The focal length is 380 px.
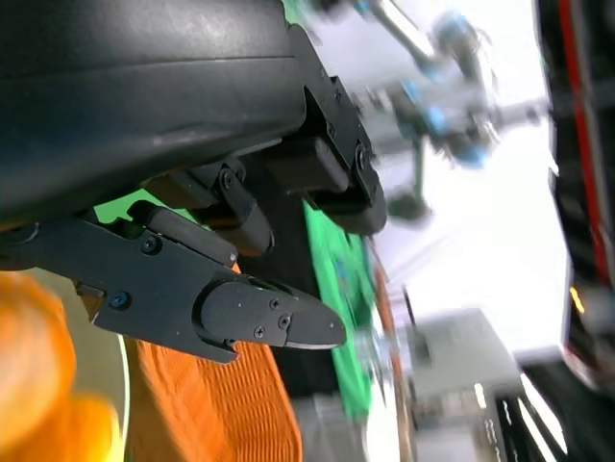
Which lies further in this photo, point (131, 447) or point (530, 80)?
point (530, 80)

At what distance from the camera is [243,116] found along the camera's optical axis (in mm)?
71

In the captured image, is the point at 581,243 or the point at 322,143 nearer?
the point at 322,143

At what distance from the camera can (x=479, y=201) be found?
182.4cm

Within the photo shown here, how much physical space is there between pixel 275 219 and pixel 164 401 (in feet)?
2.186

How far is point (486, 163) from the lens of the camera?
1743 mm

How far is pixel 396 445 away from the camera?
154.7cm

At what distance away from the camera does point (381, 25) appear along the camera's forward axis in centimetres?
140.1

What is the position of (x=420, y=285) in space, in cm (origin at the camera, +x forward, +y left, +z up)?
(199.9, -56.0, -28.3)

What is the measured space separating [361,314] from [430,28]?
1174 millimetres

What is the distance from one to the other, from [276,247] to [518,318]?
1.638m

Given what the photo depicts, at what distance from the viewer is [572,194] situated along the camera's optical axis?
181.7 centimetres

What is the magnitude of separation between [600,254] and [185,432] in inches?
88.27

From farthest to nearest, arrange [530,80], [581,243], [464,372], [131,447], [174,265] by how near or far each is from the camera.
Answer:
[581,243], [530,80], [464,372], [131,447], [174,265]

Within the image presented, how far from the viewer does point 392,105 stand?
4.521 ft

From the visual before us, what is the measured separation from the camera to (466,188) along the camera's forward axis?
1.816 meters

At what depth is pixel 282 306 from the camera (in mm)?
116

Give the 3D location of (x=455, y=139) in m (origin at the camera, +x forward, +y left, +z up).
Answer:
(1.634, -0.610, 0.401)

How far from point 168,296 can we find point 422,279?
6.575ft

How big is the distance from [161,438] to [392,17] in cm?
147.6

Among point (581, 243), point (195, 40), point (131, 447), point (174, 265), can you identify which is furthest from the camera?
point (581, 243)

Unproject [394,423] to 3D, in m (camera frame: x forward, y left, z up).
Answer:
(1.628, -0.347, -0.833)

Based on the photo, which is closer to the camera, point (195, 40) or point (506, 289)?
point (195, 40)
